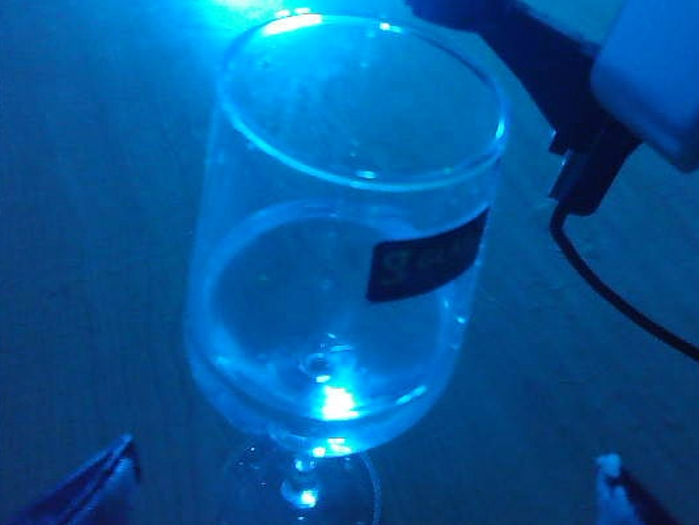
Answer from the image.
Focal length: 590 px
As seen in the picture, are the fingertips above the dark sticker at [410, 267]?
No.
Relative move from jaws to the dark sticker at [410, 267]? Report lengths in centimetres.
Right 0.7 cm; up 2.0 cm; forward 2.8 cm.
